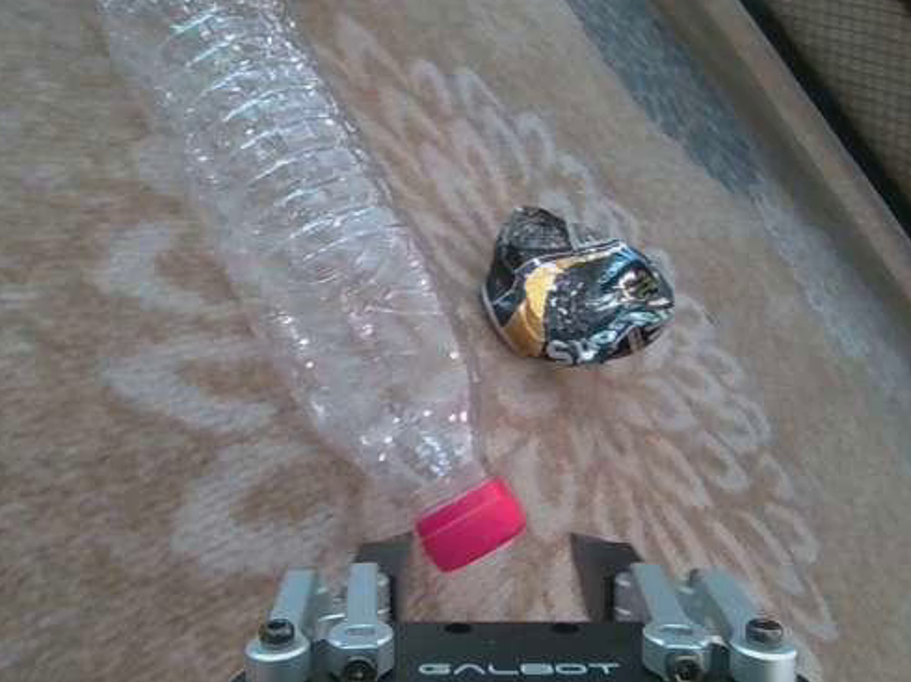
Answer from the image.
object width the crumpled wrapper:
86 millimeters
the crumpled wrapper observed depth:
348 millimeters
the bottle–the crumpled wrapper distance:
172 millimeters
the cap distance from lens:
202 millimeters
